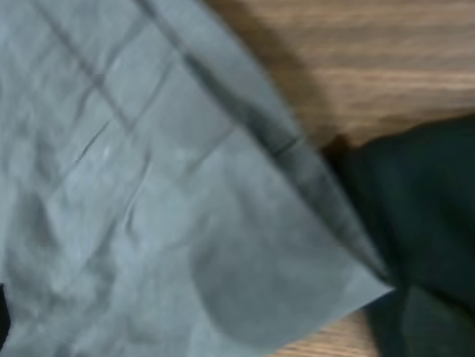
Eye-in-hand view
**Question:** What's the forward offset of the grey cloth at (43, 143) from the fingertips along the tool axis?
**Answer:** 87 millimetres

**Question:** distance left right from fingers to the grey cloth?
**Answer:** left by 66 millimetres

